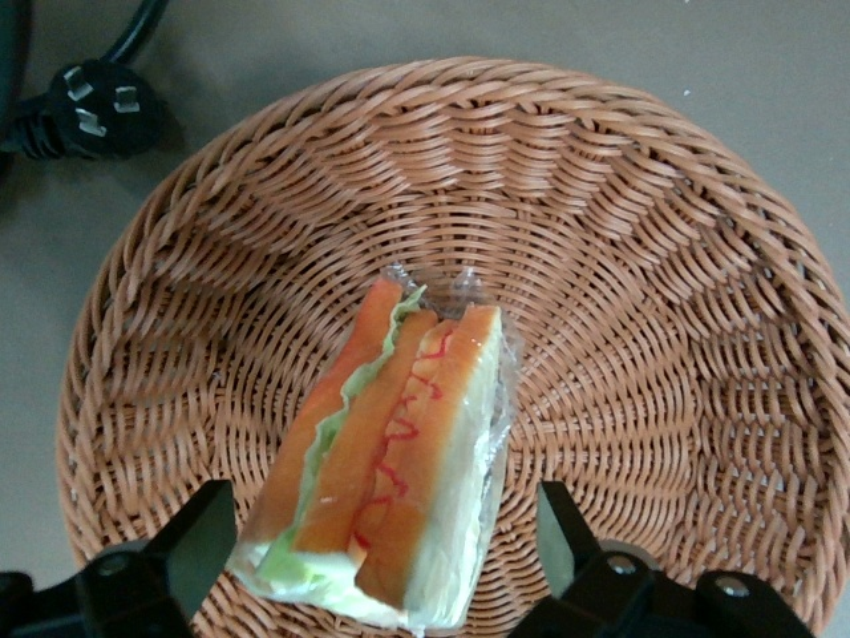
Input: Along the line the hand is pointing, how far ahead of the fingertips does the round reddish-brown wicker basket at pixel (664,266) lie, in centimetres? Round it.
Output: 5 cm
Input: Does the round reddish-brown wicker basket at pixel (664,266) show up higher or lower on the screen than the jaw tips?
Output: higher
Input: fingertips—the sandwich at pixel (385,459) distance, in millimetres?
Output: 41 mm
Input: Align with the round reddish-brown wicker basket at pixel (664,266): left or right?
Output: right
